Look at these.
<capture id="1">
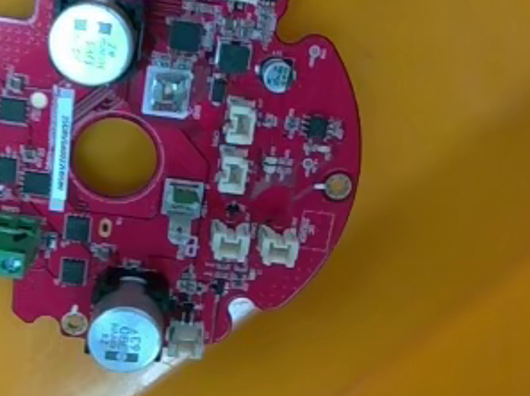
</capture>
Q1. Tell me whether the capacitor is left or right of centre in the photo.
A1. Left.

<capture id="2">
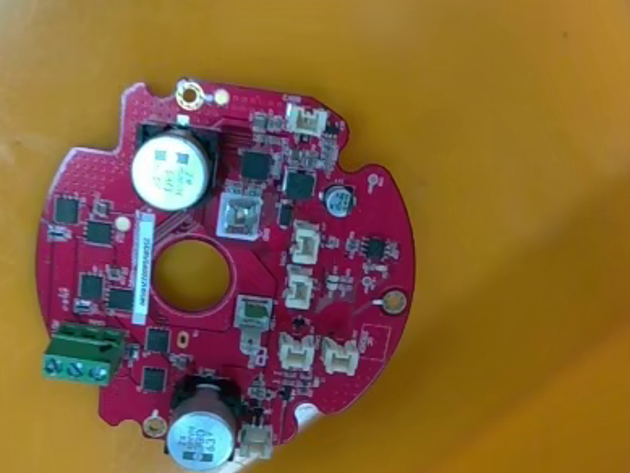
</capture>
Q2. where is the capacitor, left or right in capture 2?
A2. Left.

